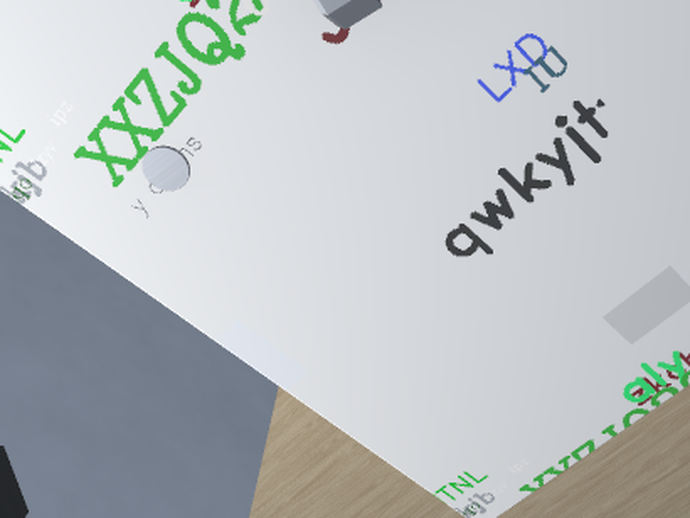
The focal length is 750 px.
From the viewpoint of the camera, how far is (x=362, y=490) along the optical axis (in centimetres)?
169.8

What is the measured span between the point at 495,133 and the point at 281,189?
89 millimetres

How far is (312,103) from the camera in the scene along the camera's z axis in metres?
0.291

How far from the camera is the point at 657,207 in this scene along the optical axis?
30.1 centimetres

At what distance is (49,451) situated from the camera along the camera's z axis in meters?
0.585

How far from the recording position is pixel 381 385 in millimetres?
355

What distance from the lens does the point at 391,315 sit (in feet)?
1.100

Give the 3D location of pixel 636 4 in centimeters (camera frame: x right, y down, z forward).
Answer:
(10.6, -9.3, 26.4)

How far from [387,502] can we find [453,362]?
1460mm

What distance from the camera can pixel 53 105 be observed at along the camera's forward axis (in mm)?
299

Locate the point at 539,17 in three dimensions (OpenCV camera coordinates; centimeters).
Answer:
(7.1, -8.8, 26.9)

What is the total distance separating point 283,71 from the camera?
28.6 centimetres

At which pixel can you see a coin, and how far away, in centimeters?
(165, 169), 30.6 centimeters
